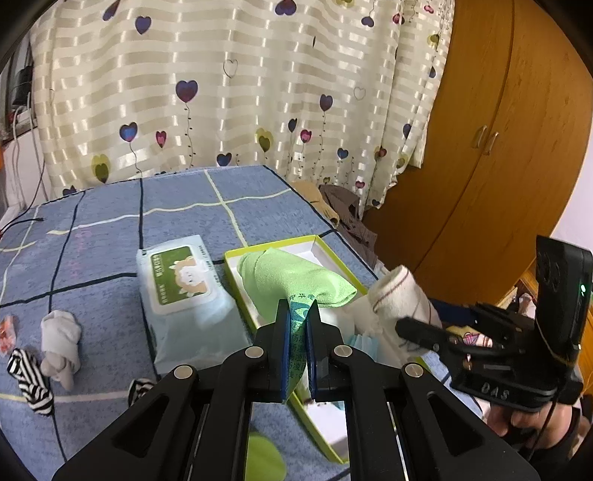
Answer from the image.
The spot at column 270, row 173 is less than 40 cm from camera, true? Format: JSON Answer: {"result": false}
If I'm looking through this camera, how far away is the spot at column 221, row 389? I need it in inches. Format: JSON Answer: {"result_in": 2.2}
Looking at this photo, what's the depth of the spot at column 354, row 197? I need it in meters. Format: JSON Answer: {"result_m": 0.984}
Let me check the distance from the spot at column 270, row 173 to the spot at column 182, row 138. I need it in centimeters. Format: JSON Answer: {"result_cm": 27.4}
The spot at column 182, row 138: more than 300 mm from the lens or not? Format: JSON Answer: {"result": true}
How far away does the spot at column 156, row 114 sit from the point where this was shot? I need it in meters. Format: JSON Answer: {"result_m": 0.428}
